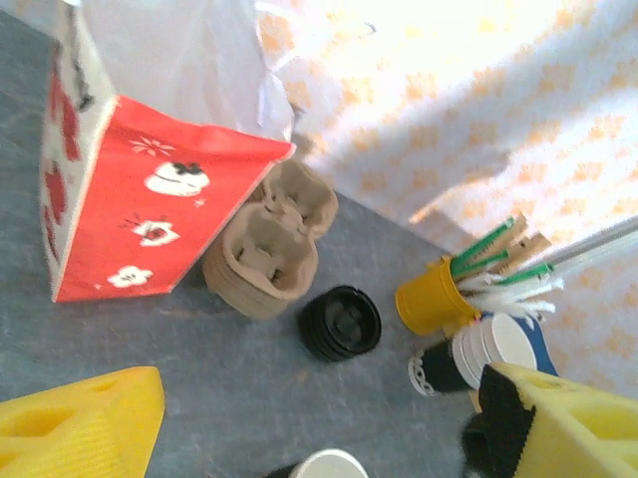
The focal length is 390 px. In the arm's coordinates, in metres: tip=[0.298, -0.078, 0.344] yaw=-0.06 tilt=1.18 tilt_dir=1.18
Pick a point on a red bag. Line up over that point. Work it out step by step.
Red bag: pixel (141, 184)
Where the gripper would land: (68, 476)
Offset right in the image ~ -0.038 m (as if seen from straight overhead; perspective puts the point's pixel right of the landing spot)
Offset up in the image ~ 0.151 m
Image right, in the arm's axes = (cos(yaw), sin(yaw)) = (cos(-0.06), sin(-0.06)) = (0.998, -0.060)
Image up, in the arm's axes = (-sin(yaw), cos(yaw)) = (0.060, 0.998)
Move = offset right * image right + offset up * image up = -0.038 * (0.998, -0.060) + 0.151 * (0.060, 0.998) = (-0.029, 0.153) m
Target = tip + move = (0.298, -0.078) + (-0.029, 0.153) = (0.269, 0.075) m
Length of the move = sqrt((-0.029)**2 + 0.153**2) = 0.156 m
Lined up to begin with (within 0.02 m)? 0.156 >= 0.02, so no
